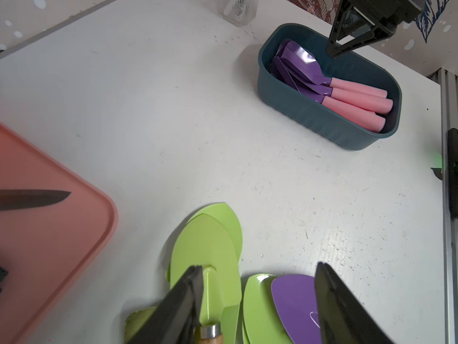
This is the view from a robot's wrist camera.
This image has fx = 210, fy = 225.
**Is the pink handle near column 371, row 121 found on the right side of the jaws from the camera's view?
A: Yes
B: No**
A

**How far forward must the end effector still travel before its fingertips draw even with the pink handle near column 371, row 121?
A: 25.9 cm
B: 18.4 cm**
A

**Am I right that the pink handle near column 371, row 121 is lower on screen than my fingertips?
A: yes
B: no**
B

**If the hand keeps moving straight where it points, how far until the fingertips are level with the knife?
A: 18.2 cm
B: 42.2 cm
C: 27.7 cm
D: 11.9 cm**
D

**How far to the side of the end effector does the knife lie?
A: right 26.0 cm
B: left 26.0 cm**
B

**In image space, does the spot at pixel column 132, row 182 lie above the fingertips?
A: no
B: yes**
B

